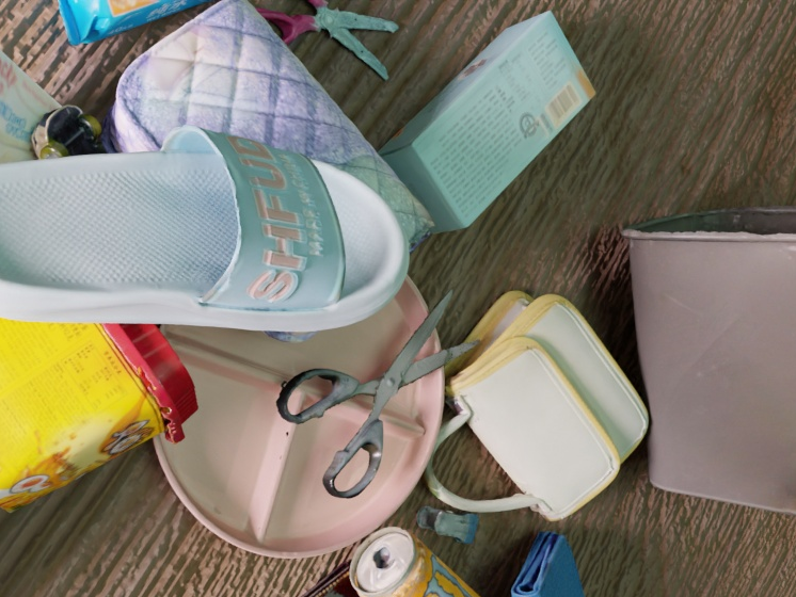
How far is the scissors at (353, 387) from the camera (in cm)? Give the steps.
Edge pixels: (277, 397), (448, 305)
Actual size across the view ≈ 13.5 cm
Size in pixels = √((448 - 277)² + (397 - 305)²) = 194 px
Focal length ≈ 980 px
Distance from the camera = focal length × actual size / size in pixels = 980 × 13.5 / 194 = 68.2 cm
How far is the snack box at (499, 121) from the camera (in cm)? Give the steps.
Edge pixels: (416, 196), (568, 43)
Actual size across the view ≈ 16.0 cm
Size in pixels = √((568 - 416)² + (196 - 43)²) = 216 px
Distance from the camera = focal length × actual size / size in pixels = 980 × 16.0 / 216 = 72.6 cm
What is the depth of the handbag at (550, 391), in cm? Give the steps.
Edge pixels: (548, 294), (548, 520)
Actual size across the view ≈ 17.6 cm
Size in pixels = 520 - 294 = 226 px
Distance from the camera = focal length × actual size / size in pixels = 980 × 17.6 / 226 = 76.3 cm
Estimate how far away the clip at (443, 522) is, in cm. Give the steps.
Edge pixels: (416, 520), (476, 530)
Actual size across the view ≈ 4.7 cm
Size in pixels = √((476 - 416)² + (530 - 520)²) = 61 px
Distance from the camera = focal length × actual size / size in pixels = 980 × 4.7 / 61 = 75.5 cm
